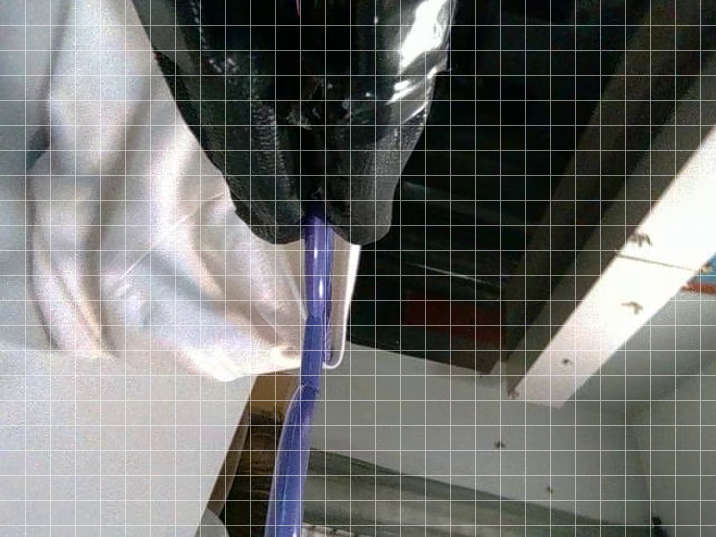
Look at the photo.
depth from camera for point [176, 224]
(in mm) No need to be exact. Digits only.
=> 210
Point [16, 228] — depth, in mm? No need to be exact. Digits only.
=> 186
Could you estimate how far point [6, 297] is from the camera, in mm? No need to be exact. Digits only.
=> 188
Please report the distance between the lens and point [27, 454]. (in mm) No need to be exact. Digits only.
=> 224
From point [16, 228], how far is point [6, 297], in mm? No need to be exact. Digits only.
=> 29
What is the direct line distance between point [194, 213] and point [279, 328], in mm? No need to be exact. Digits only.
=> 67
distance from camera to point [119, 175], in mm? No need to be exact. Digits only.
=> 203
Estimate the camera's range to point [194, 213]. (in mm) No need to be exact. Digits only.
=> 210
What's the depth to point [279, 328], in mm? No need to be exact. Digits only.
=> 218
